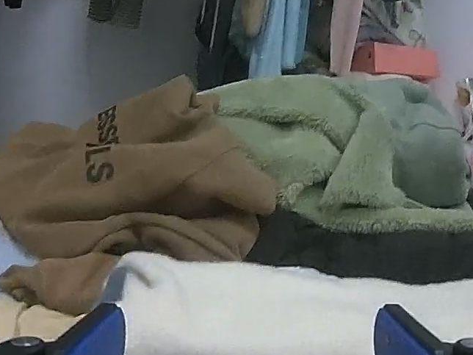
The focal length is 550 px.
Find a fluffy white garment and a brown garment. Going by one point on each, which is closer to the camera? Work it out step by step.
Fluffy white garment: at (270, 336), depth ≈ 44.3 cm
Brown garment: at (156, 178), depth ≈ 73.4 cm
Compare the depths: 44.3 < 73.4
Answer: fluffy white garment
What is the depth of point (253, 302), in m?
0.493
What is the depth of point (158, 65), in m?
2.536
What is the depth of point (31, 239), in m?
0.688
